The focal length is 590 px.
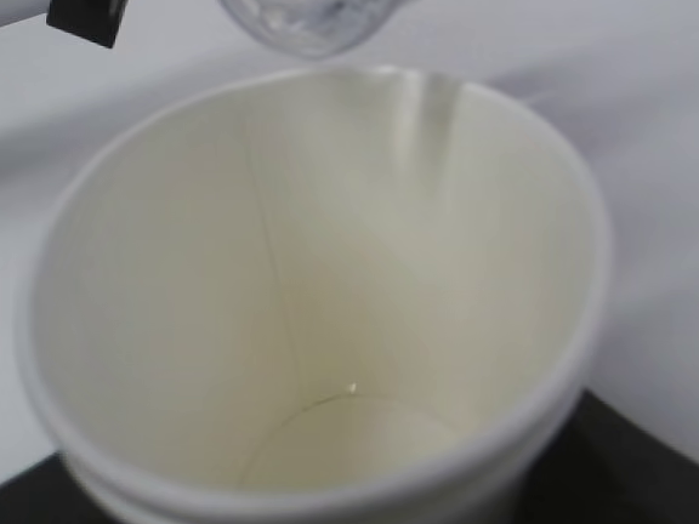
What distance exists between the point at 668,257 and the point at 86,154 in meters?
0.320

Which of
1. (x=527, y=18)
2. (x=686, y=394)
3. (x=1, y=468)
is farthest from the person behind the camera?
(x=527, y=18)

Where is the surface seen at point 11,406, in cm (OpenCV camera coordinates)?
(-12.8, 5.5, 23.3)

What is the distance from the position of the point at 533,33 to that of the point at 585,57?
48 mm

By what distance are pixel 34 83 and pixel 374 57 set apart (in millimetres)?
270

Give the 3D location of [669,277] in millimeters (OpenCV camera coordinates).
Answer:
(114, 5, 213)

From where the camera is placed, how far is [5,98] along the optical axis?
450 millimetres

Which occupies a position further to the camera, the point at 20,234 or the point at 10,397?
the point at 20,234

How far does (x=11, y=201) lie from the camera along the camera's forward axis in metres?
0.342

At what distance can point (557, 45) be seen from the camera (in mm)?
351

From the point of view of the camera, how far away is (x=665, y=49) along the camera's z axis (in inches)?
12.72

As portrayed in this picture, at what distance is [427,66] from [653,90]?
131 mm

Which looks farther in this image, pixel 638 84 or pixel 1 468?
pixel 638 84

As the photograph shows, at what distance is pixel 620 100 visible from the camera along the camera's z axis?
11.71 inches

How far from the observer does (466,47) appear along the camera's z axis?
1.225 feet

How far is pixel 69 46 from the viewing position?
51.0cm

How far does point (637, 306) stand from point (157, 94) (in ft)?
1.094

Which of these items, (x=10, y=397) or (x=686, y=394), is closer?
(x=686, y=394)

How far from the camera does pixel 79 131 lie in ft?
1.276

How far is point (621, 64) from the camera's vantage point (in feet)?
1.053

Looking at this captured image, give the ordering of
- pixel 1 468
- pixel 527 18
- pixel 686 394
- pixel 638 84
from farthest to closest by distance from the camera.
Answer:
pixel 527 18, pixel 638 84, pixel 1 468, pixel 686 394

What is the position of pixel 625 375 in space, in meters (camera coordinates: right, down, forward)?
(0.087, 0.036, 0.189)

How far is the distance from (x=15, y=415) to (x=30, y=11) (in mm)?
447
